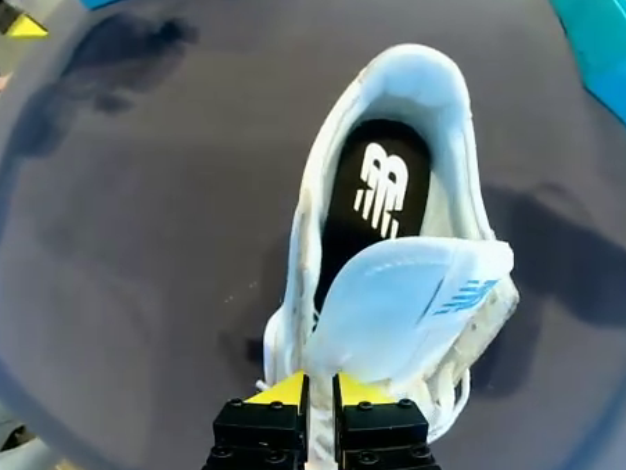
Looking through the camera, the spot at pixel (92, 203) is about 9 in away.
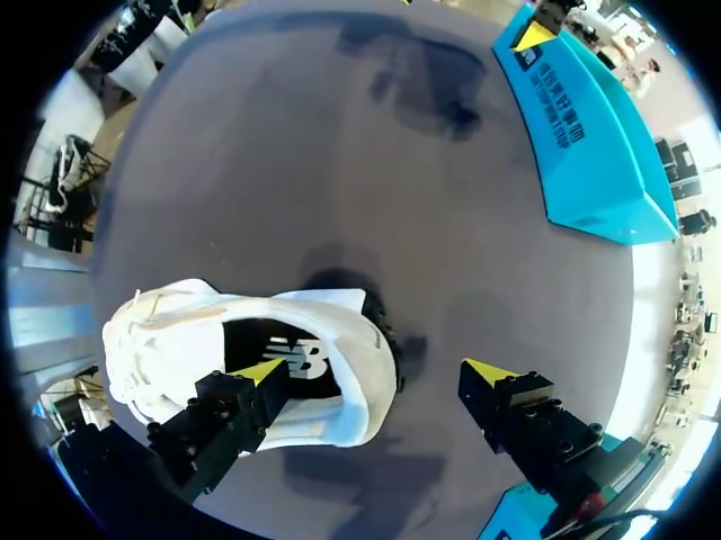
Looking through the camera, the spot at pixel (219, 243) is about 7 in away.
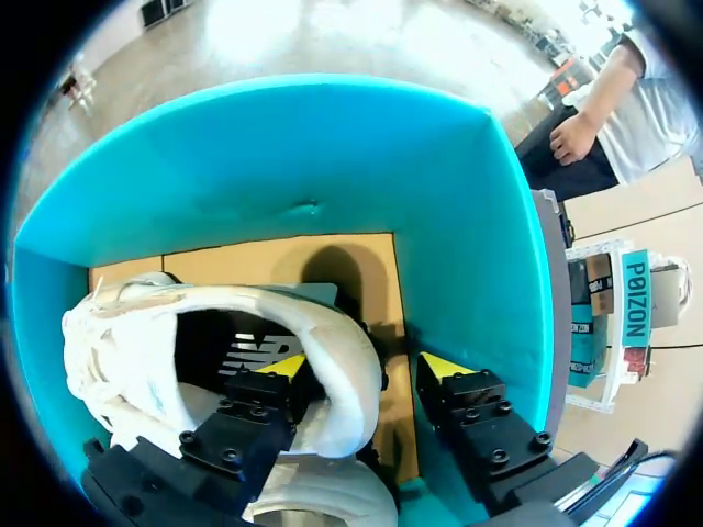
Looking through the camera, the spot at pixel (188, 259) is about 6 in away.
